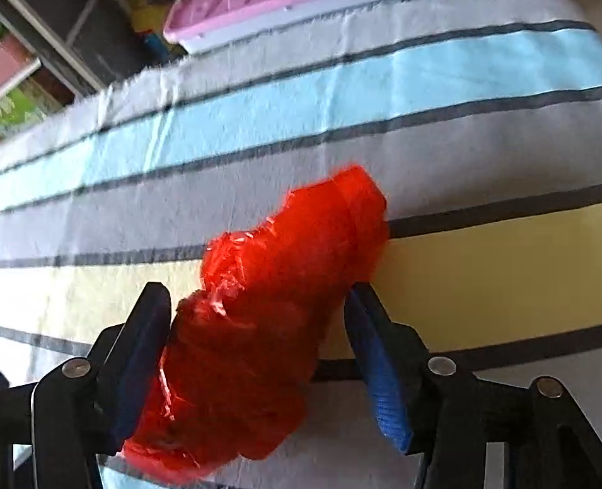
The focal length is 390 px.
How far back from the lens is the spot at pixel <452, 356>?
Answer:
120 millimeters.
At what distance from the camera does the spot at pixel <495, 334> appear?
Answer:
Estimated at 117 millimeters.
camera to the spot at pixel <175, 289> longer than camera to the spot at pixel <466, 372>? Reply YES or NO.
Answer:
YES.
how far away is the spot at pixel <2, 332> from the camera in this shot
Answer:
201 millimeters.
